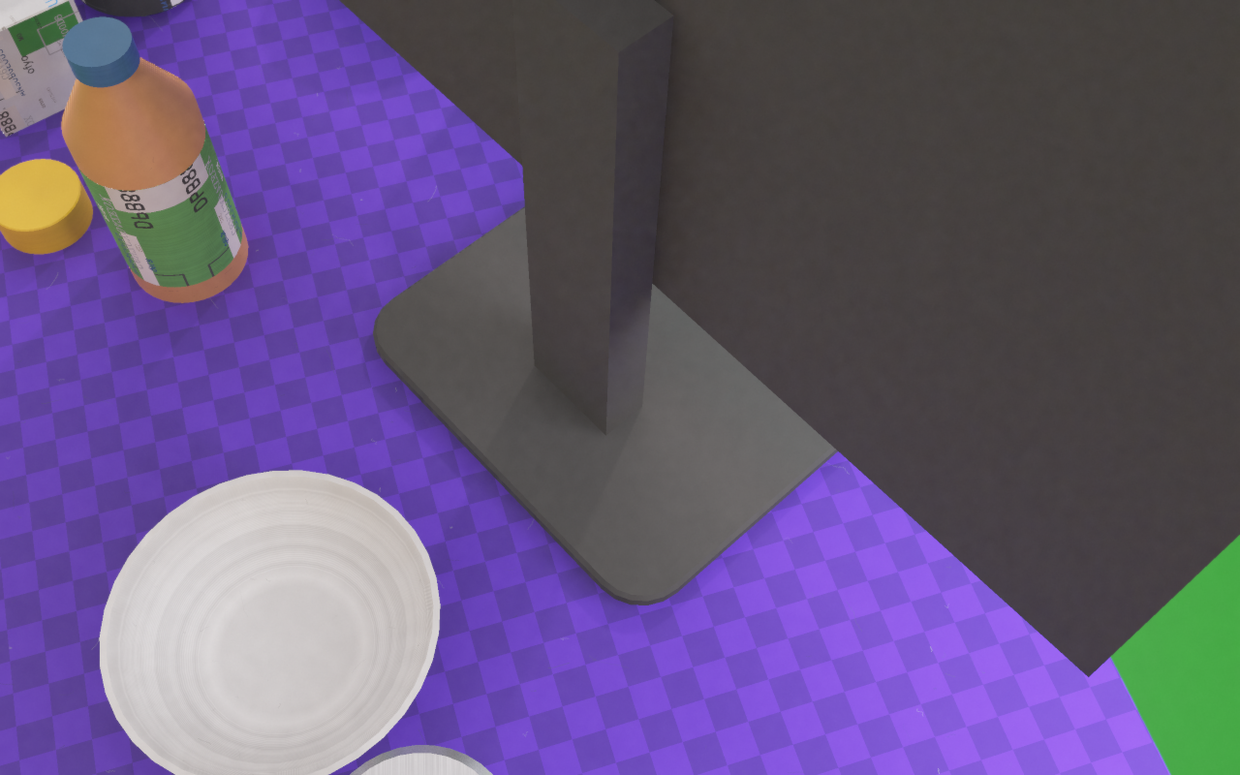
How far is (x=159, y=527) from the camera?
0.61 metres

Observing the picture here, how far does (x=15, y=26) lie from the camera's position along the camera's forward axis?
2.370 ft

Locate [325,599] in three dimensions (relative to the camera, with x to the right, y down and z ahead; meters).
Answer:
(-0.139, 0.100, 0.634)

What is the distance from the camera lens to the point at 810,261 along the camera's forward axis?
47.9cm

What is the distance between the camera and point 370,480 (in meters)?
0.67

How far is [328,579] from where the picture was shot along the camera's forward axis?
2.094ft

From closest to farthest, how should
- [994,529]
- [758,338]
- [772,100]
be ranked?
[772,100]
[994,529]
[758,338]

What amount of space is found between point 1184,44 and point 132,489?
0.53m

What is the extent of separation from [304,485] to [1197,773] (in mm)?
1220

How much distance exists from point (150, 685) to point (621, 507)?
0.753 feet

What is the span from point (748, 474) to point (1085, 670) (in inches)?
8.10

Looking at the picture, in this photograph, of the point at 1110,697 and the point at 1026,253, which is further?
the point at 1110,697

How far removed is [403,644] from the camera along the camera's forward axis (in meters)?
0.61

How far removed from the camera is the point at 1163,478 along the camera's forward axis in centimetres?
40.0

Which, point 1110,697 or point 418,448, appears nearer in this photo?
point 1110,697

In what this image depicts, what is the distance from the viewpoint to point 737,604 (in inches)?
25.27

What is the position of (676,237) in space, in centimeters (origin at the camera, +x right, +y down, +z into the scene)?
(2.3, -6.1, 54.7)
